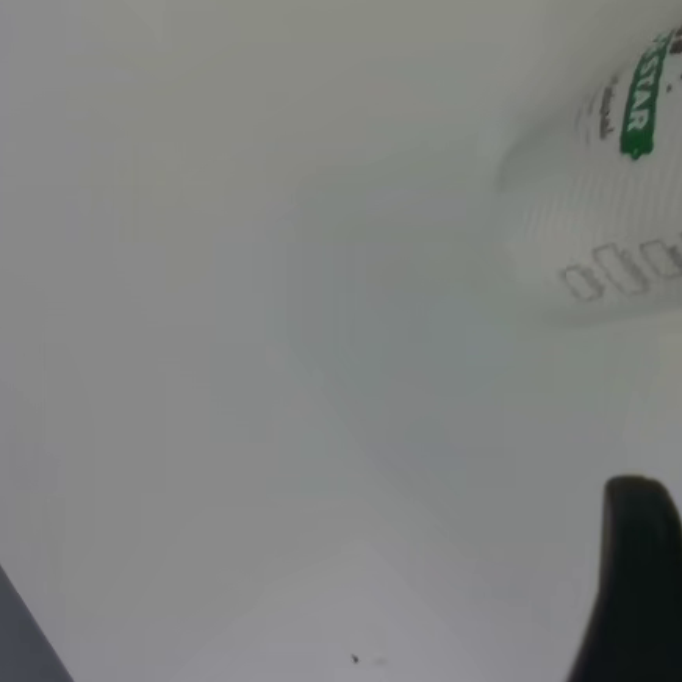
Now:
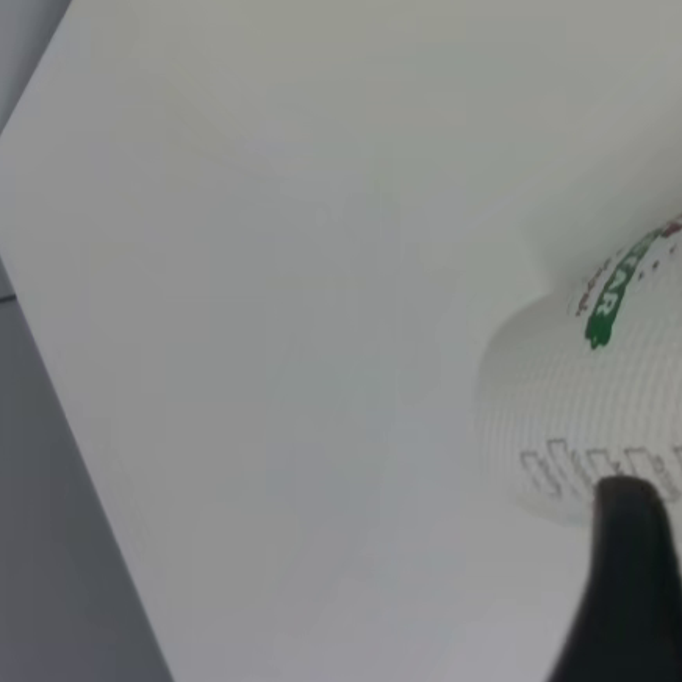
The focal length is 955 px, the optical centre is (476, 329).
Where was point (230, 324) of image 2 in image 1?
[107, 271]
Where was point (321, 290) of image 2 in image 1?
[206, 215]
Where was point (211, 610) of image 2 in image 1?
[99, 575]
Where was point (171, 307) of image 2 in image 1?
[36, 269]
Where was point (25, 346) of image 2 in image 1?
out of view
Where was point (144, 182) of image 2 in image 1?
[0, 146]
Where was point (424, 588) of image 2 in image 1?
[333, 477]
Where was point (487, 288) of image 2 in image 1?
[373, 179]
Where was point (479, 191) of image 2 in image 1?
[359, 93]
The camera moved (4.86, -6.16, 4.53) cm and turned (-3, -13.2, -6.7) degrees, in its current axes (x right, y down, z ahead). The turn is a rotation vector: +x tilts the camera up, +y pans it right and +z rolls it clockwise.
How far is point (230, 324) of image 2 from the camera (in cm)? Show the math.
Match in image 1: (107, 271)
Lens distortion: small
Without the rotation = (107, 271) rotated by (3, 13.2, 6.7) degrees = (353, 197)
Shift in y = 197 - 324 = -127 px
Pixels from centre = 197 - 329 = -132 px
Depth = (focal length · move down - pixels from centre · move ahead) / shift = (955 · (-6.16) - (-132) · 4.53) / (-127) = (-5882.8 - (-597.96)) / (-127) = -5284.84 / (-127) = 41.6 cm
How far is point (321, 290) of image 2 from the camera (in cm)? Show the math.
Match in image 1: (206, 215)
Lens distortion: small
Without the rotation = (206, 215) rotated by (3, 13.2, 6.7) degrees = (449, 151)
Shift in y = 151 - 290 = -139 px
Pixels from centre = 151 - 329 = -178 px
Depth = (focal length · move down - pixels from centre · move ahead) / shift = (955 · (-6.16) - (-178) · 4.53) / (-139) = (-5882.8 - (-806.34)) / (-139) = -5076.46 / (-139) = 36.5 cm
